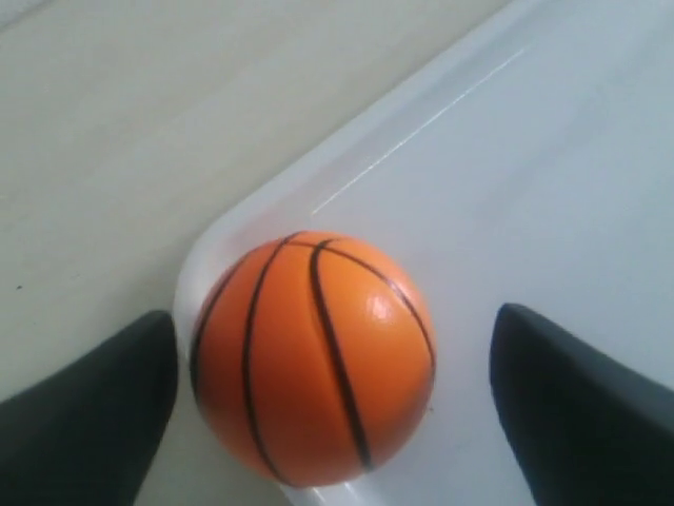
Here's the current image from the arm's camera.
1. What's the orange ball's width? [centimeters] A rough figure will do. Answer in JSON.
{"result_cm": 5}
